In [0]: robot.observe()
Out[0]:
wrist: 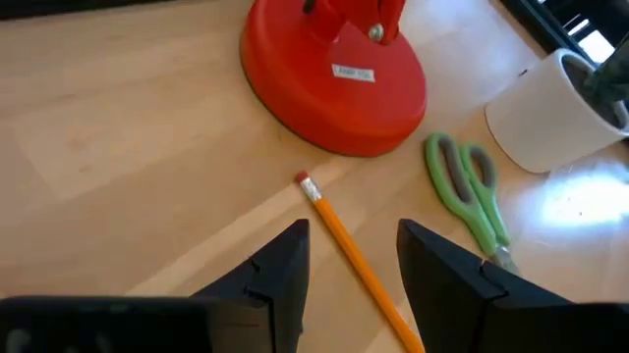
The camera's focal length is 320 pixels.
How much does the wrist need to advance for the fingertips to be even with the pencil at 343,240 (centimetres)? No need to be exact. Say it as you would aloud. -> six centimetres
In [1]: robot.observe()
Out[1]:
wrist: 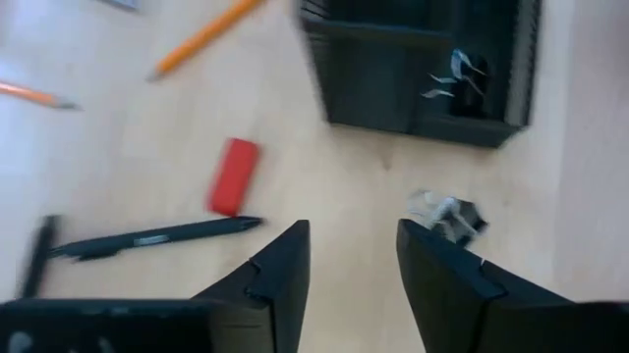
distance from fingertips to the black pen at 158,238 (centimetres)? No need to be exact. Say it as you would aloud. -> fifteen centimetres
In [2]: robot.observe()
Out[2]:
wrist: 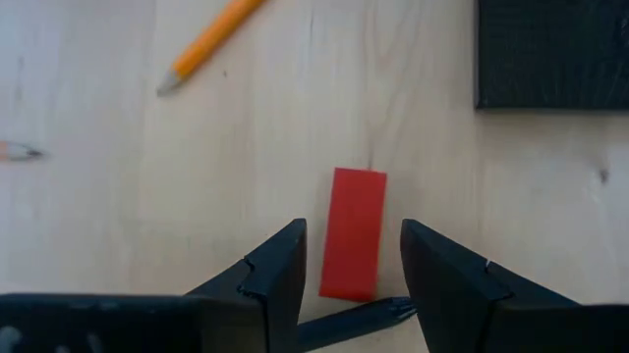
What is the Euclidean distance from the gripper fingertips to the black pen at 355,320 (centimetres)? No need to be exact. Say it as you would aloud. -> four centimetres
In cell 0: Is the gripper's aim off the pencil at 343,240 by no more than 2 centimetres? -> no
